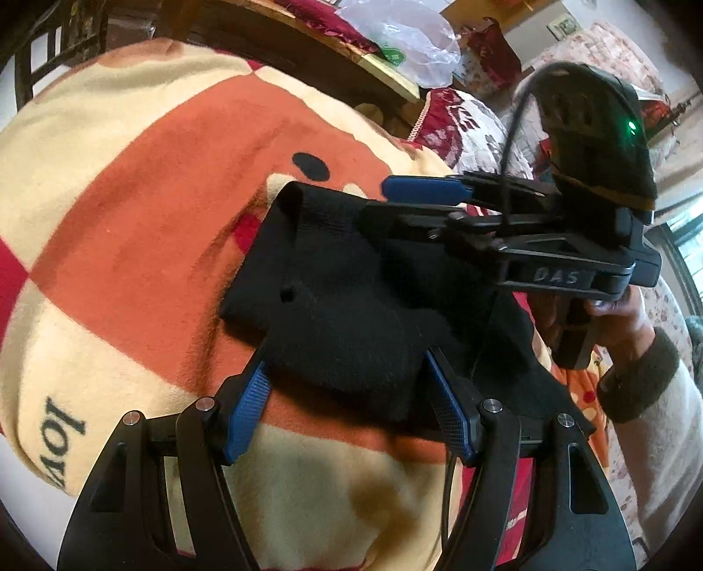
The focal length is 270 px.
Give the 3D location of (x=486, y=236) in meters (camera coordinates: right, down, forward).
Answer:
(0.056, -0.021, 0.098)

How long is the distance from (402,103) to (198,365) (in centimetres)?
65.1

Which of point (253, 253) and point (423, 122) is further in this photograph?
point (423, 122)

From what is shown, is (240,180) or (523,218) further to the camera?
(240,180)

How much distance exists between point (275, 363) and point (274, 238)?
0.213ft

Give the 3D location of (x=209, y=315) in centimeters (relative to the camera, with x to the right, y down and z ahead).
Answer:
(-6.4, 1.3, 11.3)

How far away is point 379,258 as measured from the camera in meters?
0.140

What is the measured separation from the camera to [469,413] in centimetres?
7.1

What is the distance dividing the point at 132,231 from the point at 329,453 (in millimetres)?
151

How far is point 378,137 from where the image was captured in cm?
27.3

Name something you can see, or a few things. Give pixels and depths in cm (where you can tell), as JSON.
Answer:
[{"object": "patterned cushion", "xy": [465, 128], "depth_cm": 41.7}, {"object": "clear plastic bag", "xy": [408, 39]}, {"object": "black pants", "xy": [351, 302], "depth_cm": 12.6}]

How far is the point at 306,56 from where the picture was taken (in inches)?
17.86

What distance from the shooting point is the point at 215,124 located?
144 mm

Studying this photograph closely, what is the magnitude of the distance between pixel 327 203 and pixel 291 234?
0.082ft

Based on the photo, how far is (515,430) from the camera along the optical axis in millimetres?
60

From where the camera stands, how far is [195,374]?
0.100 metres

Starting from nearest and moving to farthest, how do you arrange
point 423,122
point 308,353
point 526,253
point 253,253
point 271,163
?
point 526,253
point 308,353
point 253,253
point 271,163
point 423,122

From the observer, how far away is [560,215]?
102 mm
